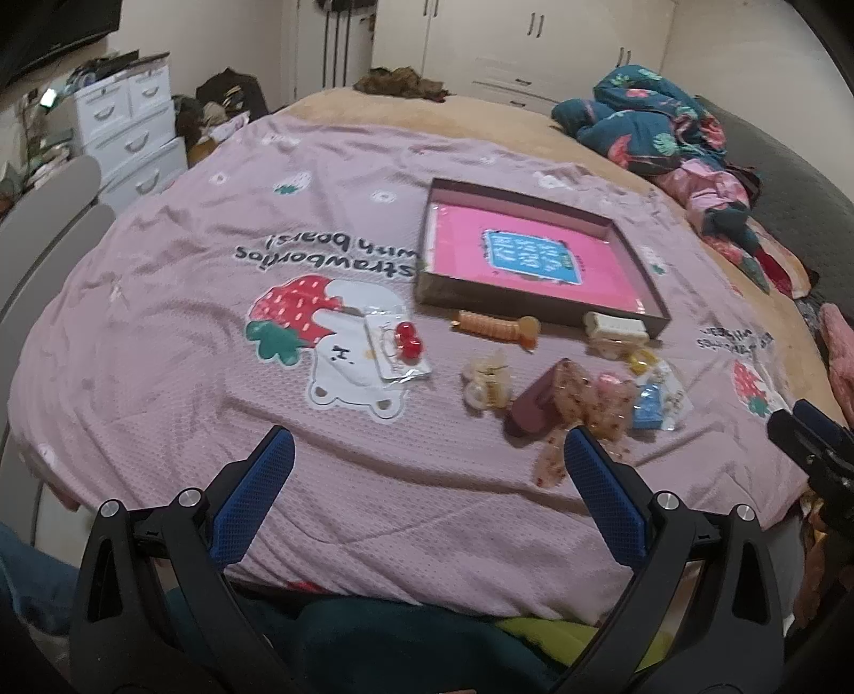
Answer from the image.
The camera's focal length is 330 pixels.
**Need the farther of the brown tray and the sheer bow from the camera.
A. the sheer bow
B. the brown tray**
B

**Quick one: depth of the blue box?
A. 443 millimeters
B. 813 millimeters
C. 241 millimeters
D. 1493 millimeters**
C

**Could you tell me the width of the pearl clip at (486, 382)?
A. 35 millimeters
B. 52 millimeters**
A

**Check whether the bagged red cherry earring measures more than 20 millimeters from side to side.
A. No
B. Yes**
B

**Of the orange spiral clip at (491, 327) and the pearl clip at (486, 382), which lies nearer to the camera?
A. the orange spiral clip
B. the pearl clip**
B

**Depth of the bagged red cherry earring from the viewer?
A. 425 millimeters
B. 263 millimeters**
B

